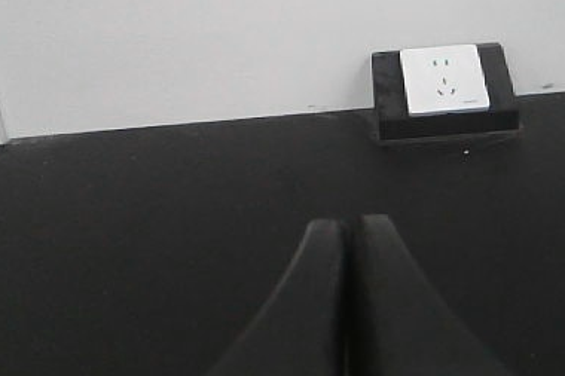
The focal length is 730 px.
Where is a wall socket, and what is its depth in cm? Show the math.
Pixel: (445, 82)
Endpoints: (405, 83), (484, 75)
Size in pixels = sqrt((484 - 405)^2 + (83 - 75)^2) = 79 px
Real size: about 8.5 cm
Depth = focal length * real size / size in pixels = 730 * 8.5 / 79 = 78.5 cm
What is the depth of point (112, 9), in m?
0.786
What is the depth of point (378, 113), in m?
0.765
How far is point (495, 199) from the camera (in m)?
0.638
